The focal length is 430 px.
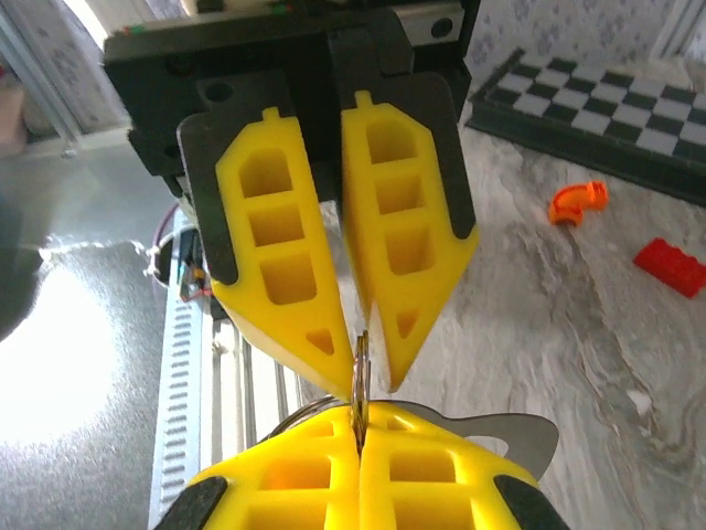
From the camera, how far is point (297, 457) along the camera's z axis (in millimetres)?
72

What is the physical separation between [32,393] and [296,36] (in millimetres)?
461

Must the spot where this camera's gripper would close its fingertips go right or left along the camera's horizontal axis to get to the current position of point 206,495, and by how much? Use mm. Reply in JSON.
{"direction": "left", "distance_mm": 22}

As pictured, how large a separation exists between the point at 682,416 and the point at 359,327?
292 mm

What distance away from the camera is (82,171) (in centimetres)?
61.3

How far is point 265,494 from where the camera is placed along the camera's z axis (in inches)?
2.38

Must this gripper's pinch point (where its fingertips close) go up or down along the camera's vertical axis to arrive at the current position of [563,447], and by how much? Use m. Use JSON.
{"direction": "down", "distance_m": 0.115}

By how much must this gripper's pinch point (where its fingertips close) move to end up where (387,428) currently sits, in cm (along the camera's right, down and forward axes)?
(0.5, -0.5, -1.2)

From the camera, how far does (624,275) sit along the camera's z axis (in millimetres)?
454

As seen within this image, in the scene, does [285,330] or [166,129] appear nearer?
[285,330]

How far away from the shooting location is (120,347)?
17.14 inches

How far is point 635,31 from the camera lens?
0.74 meters

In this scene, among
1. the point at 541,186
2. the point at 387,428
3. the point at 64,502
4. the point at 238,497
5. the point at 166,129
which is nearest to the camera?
the point at 238,497

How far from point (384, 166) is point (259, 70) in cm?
4.0

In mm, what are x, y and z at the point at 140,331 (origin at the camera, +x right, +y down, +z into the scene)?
(-222, 69, 445)

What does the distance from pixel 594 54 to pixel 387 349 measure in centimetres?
88.1

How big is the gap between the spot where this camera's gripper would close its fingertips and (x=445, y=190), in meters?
0.06

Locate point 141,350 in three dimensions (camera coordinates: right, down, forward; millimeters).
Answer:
(-215, 86, 433)

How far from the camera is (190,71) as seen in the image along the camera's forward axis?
0.333 ft

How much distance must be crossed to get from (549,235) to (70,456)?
0.53 meters

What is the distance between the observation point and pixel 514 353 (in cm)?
40.6

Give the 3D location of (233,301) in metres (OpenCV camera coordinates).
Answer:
(-0.025, 0.007, 0.089)

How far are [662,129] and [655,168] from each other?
6.5cm

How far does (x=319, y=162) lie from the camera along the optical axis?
0.14 metres

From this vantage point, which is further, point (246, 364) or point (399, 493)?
point (246, 364)

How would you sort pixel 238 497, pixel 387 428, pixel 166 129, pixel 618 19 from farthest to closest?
1. pixel 618 19
2. pixel 166 129
3. pixel 387 428
4. pixel 238 497
